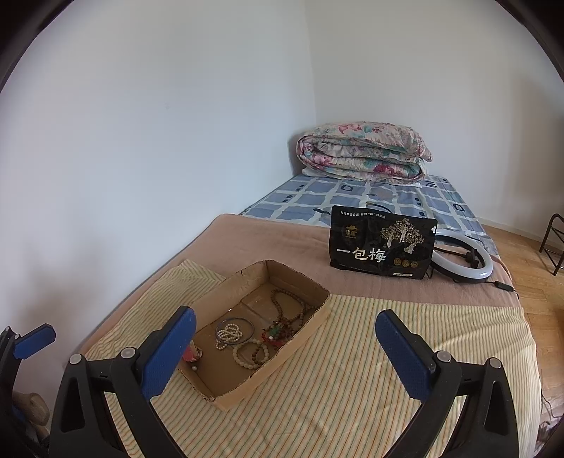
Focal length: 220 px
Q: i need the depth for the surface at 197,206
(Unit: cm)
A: It's roughly 65.1 cm from the lens.
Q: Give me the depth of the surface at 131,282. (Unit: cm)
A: Roughly 46.6 cm.
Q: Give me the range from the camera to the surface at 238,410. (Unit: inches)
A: Roughly 9.5 in.
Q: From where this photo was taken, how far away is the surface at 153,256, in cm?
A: Depth: 52.8 cm.
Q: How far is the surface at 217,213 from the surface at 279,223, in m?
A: Around 0.231 m, point to point.
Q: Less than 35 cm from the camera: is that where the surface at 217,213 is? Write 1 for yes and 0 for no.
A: 0
